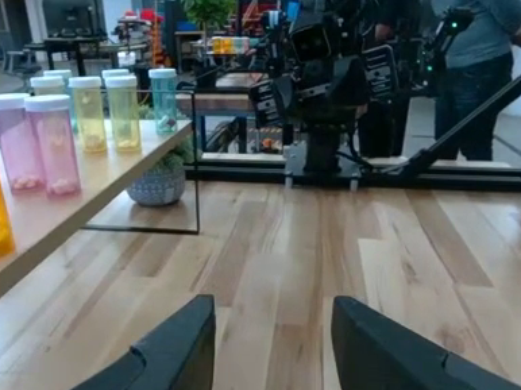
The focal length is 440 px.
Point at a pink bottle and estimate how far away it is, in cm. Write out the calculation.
Position in the image: (6, 104)
Edge pixels: (5, 95), (26, 190)
Size in the image = sqrt((26 - 5)**2 + (190 - 95)**2) = 97 px
True size ~ 6.2 cm
Distance = focal length * true size / size in the image = 440 * 6.2 / 97 = 28.1 cm
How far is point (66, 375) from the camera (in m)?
0.342
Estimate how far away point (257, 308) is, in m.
0.424
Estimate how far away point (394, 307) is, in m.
0.422
